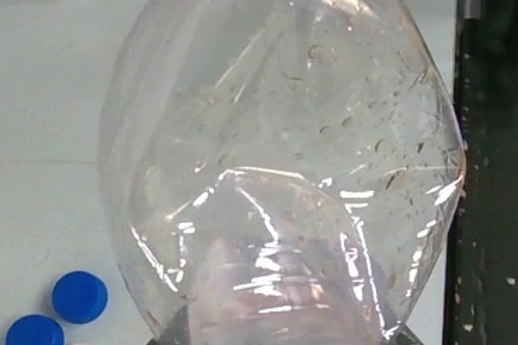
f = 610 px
Pushed sideways the short way to the frame's border, which border does the blue cap at [79, 293] hit, right or left? -> left
Suppose the blue cap at [79, 293] gets nudged to the left in the picture; would it end up more centred? -> no
